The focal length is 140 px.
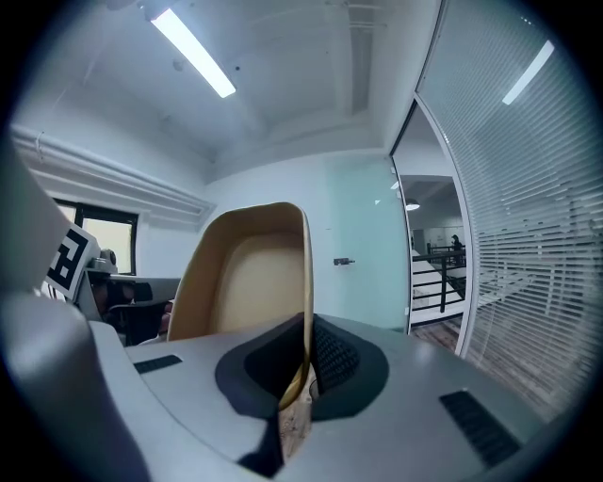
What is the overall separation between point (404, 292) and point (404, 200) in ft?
3.966

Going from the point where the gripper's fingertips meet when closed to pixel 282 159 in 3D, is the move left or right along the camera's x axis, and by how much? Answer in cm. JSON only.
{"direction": "left", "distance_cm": 35.6}

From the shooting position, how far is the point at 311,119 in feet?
7.256

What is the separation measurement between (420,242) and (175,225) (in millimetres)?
4360

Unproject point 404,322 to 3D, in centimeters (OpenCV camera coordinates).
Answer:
(135.7, 108.0, 153.5)

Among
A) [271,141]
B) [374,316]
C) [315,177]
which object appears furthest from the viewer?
[271,141]

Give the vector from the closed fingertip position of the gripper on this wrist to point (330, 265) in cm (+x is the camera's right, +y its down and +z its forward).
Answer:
(36.3, 25.3, 176.6)

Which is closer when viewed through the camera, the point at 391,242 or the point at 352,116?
the point at 391,242

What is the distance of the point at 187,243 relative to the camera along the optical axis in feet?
7.239

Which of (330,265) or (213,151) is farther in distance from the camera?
(213,151)

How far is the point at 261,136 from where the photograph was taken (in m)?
2.385

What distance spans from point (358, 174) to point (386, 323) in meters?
2.054

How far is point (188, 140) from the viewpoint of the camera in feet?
6.592

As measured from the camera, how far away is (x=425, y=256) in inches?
71.42

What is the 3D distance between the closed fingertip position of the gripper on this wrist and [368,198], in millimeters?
1982

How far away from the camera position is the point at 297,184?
2.027m

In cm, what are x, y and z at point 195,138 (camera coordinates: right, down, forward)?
(-219.0, -210.0, 211.4)

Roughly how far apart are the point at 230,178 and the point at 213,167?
2.624ft

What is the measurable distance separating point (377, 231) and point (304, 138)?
1.976 metres

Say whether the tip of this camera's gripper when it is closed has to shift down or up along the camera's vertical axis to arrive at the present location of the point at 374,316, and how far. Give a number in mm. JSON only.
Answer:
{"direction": "down", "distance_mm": 914}

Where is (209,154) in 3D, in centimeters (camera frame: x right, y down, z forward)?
(-203.1, -189.4, 249.1)

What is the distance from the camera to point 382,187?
1.732 m

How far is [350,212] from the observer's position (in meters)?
1.802

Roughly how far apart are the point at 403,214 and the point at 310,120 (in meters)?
2.320

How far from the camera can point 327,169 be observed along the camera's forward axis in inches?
75.95

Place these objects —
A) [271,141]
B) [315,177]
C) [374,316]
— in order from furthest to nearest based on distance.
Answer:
[271,141], [315,177], [374,316]

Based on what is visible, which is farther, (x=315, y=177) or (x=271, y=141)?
(x=271, y=141)
